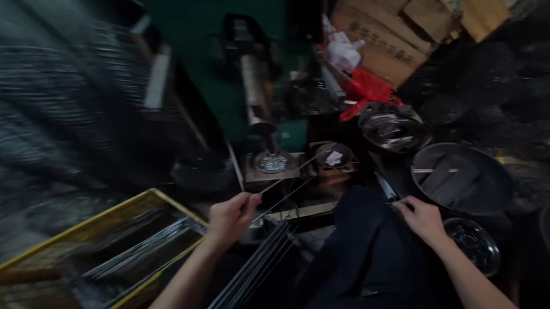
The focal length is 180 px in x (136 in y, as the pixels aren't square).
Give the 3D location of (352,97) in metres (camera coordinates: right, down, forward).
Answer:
(0.370, -0.374, 0.826)

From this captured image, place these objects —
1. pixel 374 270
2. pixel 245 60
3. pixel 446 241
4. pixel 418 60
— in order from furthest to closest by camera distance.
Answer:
pixel 418 60 > pixel 245 60 > pixel 374 270 > pixel 446 241

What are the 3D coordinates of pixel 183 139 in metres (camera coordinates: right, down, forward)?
(-0.363, -0.087, 0.965)

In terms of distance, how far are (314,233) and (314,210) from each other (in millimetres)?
158

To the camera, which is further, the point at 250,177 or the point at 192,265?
the point at 250,177

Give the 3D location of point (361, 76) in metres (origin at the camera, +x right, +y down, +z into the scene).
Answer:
(0.407, -0.511, 0.804)

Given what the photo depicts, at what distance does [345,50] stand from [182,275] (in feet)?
2.73

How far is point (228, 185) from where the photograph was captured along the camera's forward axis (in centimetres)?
112.2

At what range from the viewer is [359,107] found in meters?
0.81

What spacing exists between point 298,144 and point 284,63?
0.51 m

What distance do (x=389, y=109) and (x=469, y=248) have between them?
3.047 feet

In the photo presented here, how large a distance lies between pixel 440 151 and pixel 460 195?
26.7cm

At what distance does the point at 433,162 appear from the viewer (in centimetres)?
62.5

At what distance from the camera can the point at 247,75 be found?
41.9cm

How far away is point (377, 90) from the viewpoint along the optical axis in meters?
0.79

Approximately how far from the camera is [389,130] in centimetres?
77.9

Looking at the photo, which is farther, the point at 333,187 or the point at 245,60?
the point at 333,187

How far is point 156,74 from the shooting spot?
1.639ft

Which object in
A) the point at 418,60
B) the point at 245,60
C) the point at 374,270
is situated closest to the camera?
the point at 374,270

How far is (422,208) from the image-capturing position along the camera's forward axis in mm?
296

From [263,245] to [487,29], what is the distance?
1.62 meters

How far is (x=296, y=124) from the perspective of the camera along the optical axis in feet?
2.82

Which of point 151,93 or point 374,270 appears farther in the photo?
point 151,93
